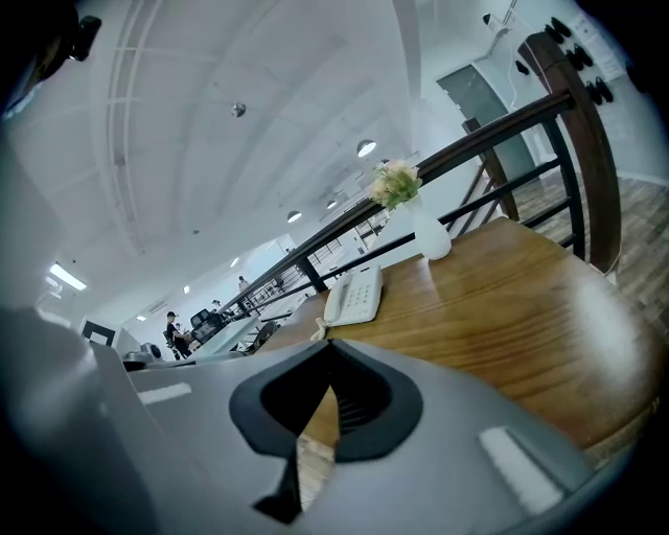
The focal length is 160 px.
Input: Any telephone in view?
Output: Yes
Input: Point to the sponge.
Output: Not found
